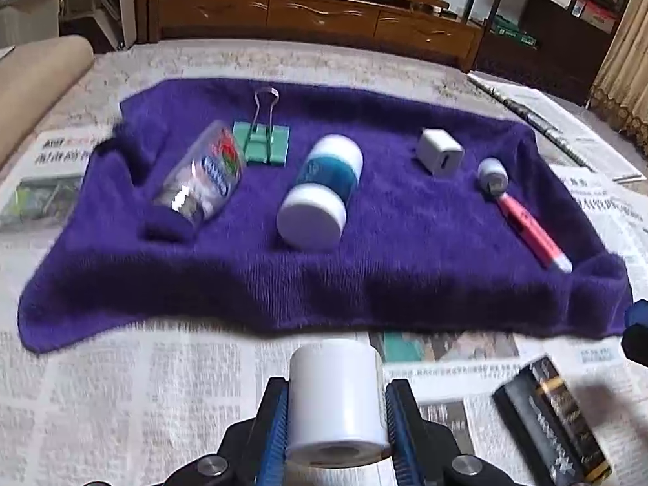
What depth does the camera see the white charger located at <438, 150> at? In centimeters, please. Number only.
28.0
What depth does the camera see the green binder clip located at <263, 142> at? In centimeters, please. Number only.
26.2
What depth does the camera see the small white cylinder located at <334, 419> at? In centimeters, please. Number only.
9.7
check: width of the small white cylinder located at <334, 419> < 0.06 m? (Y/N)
Y.
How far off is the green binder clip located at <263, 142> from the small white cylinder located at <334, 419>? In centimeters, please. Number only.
22.0
